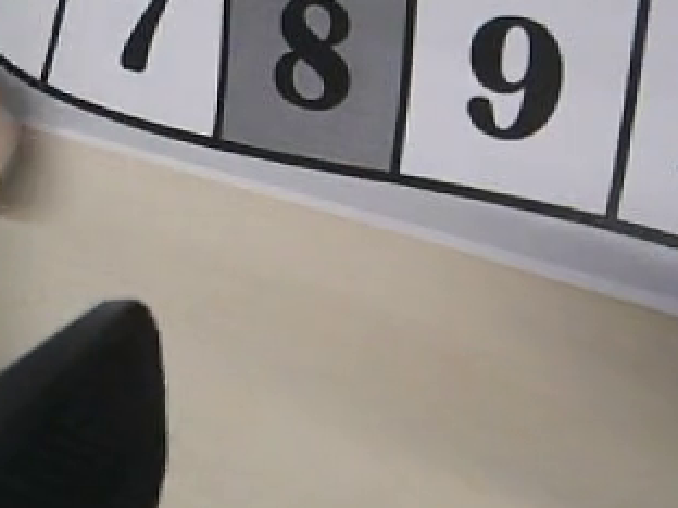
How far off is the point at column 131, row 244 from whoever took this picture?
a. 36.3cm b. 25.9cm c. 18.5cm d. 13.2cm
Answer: b. 25.9cm
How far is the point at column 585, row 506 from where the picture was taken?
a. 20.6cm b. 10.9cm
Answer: a. 20.6cm
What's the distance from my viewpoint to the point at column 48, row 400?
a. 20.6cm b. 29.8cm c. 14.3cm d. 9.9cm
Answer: d. 9.9cm
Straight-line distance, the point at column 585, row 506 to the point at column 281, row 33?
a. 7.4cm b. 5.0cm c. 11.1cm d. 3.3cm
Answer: c. 11.1cm
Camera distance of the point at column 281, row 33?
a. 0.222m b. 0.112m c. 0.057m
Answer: a. 0.222m
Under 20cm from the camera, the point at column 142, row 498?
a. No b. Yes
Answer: b. Yes
